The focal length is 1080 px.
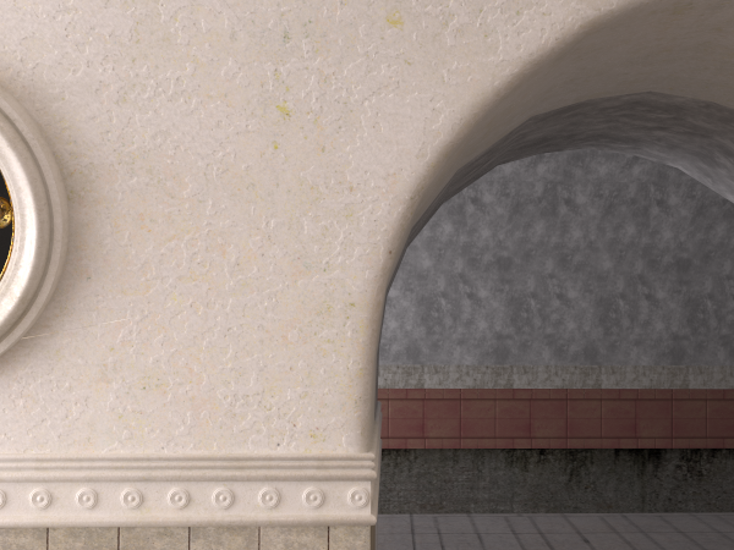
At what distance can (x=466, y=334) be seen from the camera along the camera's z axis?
12.1m

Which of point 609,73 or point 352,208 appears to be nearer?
point 352,208

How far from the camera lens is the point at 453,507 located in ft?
39.8

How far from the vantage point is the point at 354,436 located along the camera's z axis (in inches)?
156

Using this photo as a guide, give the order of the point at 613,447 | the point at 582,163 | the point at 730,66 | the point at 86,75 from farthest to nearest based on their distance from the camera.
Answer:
1. the point at 613,447
2. the point at 582,163
3. the point at 730,66
4. the point at 86,75

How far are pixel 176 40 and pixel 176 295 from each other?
89cm

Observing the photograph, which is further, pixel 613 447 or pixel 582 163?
pixel 613 447

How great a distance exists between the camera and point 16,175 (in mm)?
3754

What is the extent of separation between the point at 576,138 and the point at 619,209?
517cm

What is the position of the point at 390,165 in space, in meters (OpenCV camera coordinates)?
(0.08, -0.38, 3.79)

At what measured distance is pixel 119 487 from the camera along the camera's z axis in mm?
3960

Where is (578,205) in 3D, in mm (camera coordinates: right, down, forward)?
(2264, -743, 11522)

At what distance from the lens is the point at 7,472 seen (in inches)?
156

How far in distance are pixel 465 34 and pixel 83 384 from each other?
1.83 m

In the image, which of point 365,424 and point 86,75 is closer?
point 86,75

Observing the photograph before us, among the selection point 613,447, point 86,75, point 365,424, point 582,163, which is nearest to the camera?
point 86,75

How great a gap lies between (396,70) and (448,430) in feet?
28.8

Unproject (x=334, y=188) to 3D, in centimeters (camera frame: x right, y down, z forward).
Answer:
(-11, -30, 382)

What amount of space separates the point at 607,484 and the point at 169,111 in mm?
9484

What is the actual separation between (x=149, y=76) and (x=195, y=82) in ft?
0.49

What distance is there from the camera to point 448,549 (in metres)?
8.09

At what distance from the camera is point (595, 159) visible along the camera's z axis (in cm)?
1110

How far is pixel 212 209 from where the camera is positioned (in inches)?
152
